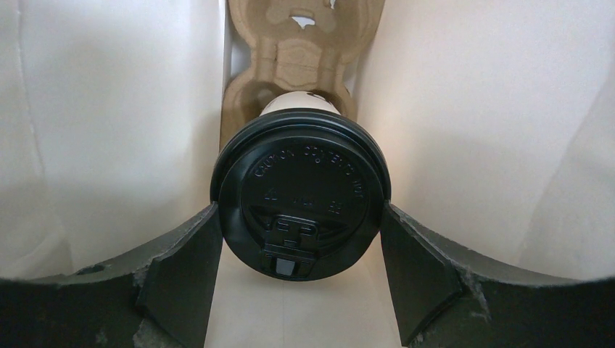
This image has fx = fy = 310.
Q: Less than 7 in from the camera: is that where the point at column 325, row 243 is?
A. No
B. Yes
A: B.
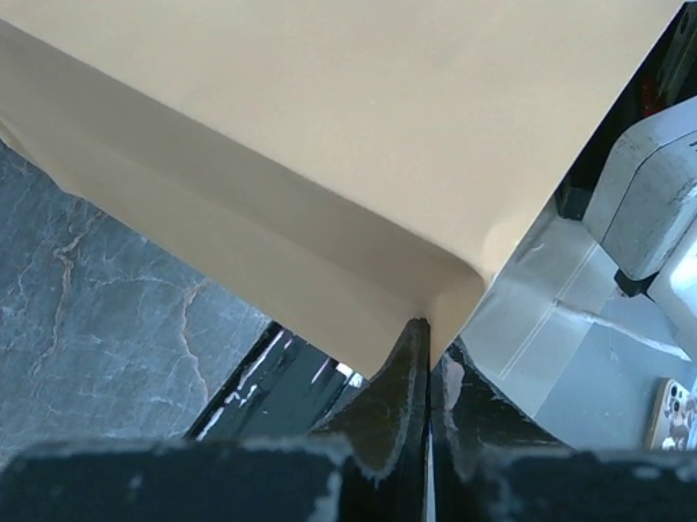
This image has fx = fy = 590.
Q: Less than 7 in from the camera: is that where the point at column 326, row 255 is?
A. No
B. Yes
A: B.
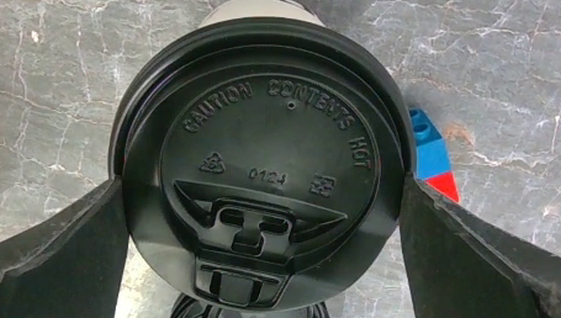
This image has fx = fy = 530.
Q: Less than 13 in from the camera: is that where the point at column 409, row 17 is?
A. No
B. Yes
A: B.
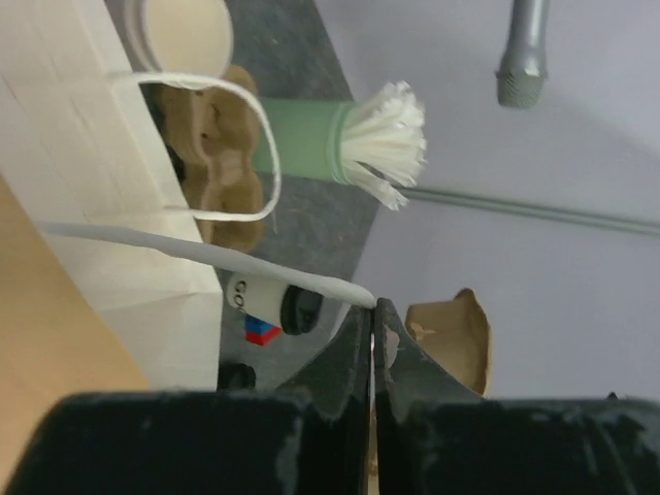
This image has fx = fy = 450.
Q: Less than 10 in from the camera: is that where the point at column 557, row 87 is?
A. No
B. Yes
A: A.
